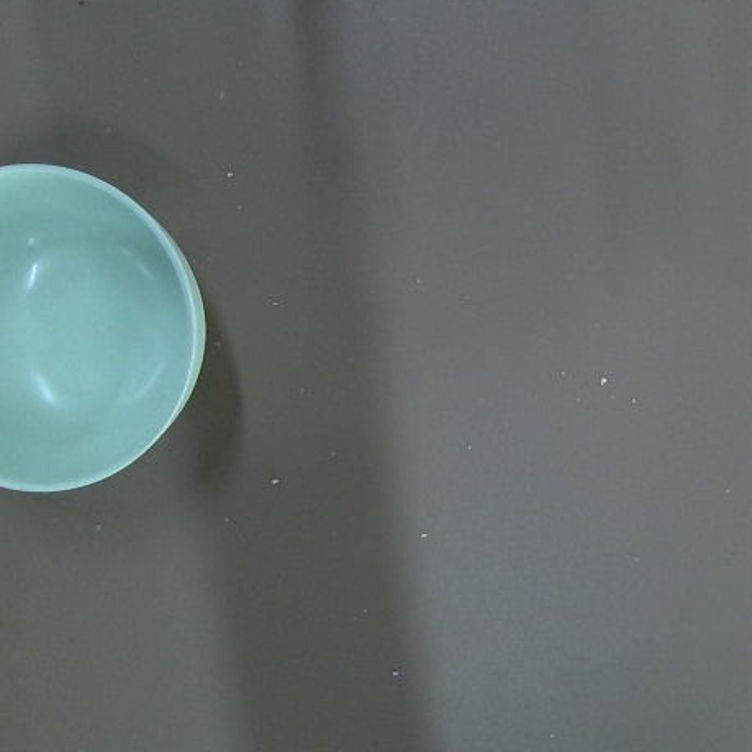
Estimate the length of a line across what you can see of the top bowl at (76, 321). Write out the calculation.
Real span ≈ 13.1 cm
Edge pixels: (76, 171), (76, 487)
Span in the image = 487 - 171 = 316 px
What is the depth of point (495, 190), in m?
0.36
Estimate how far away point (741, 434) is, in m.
0.36
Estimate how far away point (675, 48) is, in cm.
34.8
